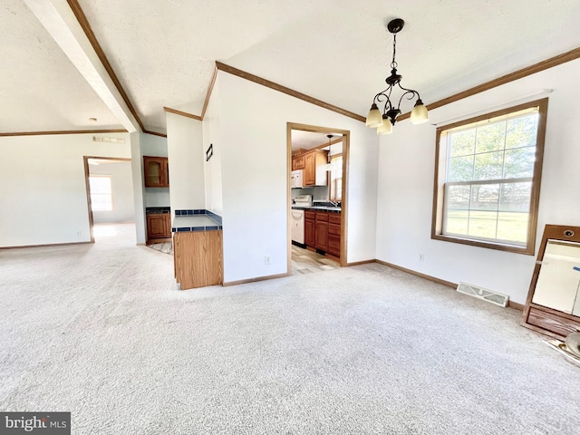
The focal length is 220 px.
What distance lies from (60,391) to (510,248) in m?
3.92

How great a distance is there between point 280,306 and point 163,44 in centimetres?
309

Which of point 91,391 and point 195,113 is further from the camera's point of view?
point 195,113

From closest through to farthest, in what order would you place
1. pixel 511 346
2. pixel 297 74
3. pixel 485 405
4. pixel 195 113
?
pixel 485 405
pixel 511 346
pixel 297 74
pixel 195 113

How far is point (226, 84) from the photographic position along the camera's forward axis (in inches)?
109

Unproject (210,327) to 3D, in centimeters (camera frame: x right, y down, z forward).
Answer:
(-71, 99, 202)

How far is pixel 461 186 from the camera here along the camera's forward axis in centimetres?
285

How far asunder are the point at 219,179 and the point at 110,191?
943 centimetres

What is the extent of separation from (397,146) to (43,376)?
4.43 metres

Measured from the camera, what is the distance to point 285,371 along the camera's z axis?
1506 mm

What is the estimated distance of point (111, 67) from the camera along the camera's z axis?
296 centimetres

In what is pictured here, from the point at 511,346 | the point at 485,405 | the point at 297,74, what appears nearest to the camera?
the point at 485,405

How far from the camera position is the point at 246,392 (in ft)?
4.39

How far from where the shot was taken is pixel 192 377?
1.45m

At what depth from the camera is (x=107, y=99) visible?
3.37 m

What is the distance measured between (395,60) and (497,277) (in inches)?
103

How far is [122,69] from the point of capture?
9.80 feet

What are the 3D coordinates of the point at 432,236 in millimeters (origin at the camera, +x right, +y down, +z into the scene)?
(1970, 256, 3098)

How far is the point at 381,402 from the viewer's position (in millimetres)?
1271

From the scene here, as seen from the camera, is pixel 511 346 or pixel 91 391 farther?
pixel 511 346

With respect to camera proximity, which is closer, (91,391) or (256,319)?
(91,391)

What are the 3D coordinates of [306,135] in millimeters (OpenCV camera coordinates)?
(370, -1810, 4953)

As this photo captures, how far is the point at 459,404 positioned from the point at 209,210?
407 centimetres
